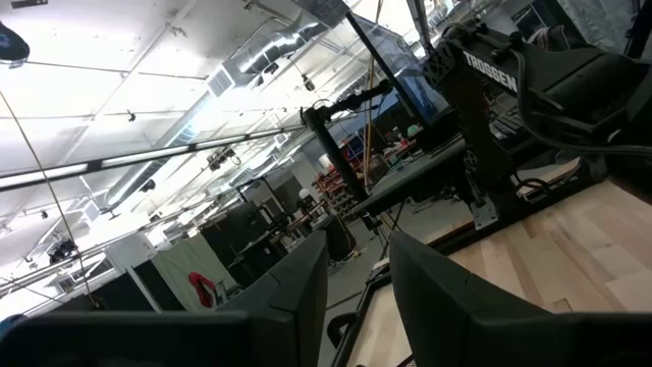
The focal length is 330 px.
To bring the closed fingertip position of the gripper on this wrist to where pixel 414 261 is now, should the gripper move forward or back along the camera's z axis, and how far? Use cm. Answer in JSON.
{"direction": "back", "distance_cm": 2.7}

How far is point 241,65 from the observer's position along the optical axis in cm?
399.0

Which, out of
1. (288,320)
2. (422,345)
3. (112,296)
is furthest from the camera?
(112,296)

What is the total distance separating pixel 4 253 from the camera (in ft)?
13.058

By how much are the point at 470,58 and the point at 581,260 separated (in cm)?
33.6

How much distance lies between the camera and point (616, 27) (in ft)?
10.752

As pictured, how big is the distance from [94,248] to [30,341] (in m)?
5.503

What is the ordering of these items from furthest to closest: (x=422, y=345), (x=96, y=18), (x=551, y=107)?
(x=96, y=18), (x=551, y=107), (x=422, y=345)

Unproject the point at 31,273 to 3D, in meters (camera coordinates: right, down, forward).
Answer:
(-3.728, 1.091, 4.085)

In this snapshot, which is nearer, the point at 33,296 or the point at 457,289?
the point at 457,289

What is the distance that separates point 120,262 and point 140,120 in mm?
1891

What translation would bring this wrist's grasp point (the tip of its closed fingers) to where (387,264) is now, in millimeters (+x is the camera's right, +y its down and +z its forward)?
(149, 193, 786)

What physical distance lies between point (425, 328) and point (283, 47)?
4.306 m

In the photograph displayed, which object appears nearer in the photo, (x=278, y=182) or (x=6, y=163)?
(x=6, y=163)

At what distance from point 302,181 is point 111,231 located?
2.803m

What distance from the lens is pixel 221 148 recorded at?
16.717 ft

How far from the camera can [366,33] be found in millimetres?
1132

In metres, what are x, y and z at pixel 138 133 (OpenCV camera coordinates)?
(-2.434, -0.682, 4.177)

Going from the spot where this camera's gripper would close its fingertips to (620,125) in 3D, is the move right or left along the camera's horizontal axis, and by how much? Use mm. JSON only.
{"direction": "right", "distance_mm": 187}

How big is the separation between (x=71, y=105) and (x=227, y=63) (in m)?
1.676

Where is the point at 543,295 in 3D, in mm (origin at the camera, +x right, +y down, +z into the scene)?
(294, 149, 447)

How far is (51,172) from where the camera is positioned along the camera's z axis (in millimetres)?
3388

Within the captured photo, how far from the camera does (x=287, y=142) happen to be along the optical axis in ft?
18.025

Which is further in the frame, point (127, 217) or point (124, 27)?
point (127, 217)

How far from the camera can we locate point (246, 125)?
16.883 feet

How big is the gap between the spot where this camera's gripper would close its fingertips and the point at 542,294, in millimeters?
463

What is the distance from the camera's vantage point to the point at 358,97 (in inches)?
43.84
